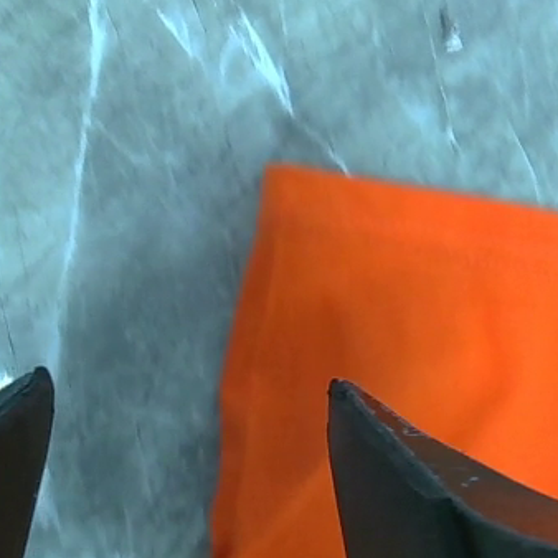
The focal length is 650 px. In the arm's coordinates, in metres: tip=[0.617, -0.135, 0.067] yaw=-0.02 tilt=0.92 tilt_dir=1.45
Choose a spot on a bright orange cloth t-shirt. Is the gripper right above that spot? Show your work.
Bright orange cloth t-shirt: at (534, 335)
Where the gripper would land: (176, 379)
Offset right in the picture ≈ 0.112 m
Offset up in the picture ≈ 0.014 m
Picture right, in the arm's axes = (cos(yaw), sin(yaw)) = (cos(-0.02), sin(-0.02)) = (1.000, -0.020)
Picture up, in the arm's axes = (-sin(yaw), cos(yaw)) = (0.020, 1.000)
Move = offset right × picture right + offset up × picture up = 0.112 × (1.000, -0.020) + 0.014 × (0.020, 1.000) = (0.112, 0.012) m
Target = tip + move = (0.617, -0.135) + (0.112, 0.012) = (0.729, -0.123) m
Length of the move = √(0.112² + 0.012²) = 0.113 m
Lined up (within 0.02 m)? 0.113 ≥ 0.02, so no
